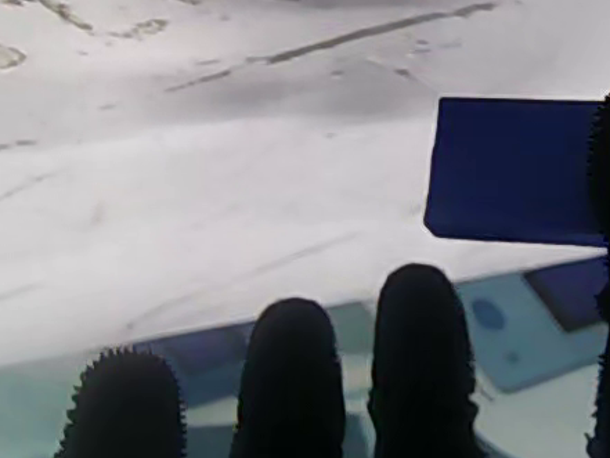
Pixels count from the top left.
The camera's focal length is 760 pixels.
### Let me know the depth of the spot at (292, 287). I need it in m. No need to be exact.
Roughly 0.29 m

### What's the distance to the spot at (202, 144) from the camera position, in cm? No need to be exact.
Roughly 16 cm

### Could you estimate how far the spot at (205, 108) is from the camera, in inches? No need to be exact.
Roughly 6 in

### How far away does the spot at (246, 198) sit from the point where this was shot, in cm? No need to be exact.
Roughly 19 cm

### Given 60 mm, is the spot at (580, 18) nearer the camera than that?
No

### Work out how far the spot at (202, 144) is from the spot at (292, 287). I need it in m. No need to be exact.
Roughly 0.13 m

